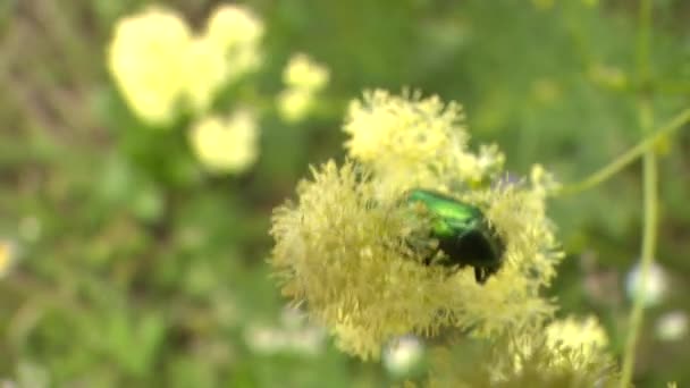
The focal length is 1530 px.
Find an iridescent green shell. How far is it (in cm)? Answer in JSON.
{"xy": [462, 233], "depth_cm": 22.4}
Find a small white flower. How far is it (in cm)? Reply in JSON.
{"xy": [650, 284], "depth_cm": 44.5}
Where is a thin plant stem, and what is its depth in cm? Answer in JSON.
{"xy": [625, 157], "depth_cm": 26.4}
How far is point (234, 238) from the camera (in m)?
0.543
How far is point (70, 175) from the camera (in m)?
0.578
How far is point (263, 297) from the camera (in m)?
0.519
